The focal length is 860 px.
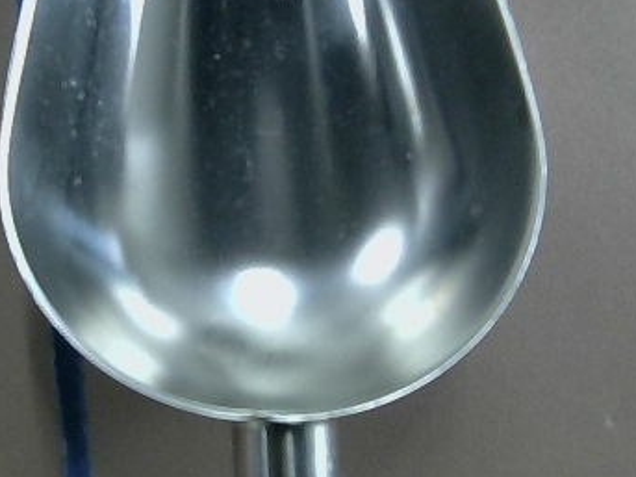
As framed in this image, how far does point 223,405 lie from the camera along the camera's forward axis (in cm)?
15.2

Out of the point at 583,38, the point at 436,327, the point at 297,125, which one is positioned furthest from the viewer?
the point at 583,38

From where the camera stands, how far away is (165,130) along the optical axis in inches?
7.05

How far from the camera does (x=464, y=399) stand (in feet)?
0.654

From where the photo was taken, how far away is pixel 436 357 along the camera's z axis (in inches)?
6.25

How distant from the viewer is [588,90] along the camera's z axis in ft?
0.678

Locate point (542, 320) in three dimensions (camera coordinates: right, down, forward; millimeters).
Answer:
(51, 19, 202)

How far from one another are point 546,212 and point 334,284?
59 mm

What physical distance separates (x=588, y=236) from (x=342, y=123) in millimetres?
65

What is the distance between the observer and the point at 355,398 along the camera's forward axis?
0.157 meters

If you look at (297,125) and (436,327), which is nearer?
(436,327)

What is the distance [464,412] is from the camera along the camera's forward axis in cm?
19.9

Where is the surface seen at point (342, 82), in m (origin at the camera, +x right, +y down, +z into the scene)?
(0.005, -0.033, 0.185)

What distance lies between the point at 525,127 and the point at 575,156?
0.041m

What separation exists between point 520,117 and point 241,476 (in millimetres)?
97

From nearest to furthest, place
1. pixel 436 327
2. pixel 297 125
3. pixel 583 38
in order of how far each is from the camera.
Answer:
1. pixel 436 327
2. pixel 297 125
3. pixel 583 38

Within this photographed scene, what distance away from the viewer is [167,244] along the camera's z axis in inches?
6.81

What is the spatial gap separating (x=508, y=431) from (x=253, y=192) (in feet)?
0.265

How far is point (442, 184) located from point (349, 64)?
1.32 inches

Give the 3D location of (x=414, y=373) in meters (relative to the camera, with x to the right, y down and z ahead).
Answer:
(0.017, 0.025, 0.158)

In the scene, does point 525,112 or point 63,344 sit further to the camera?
point 63,344

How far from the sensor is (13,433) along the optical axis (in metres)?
0.188
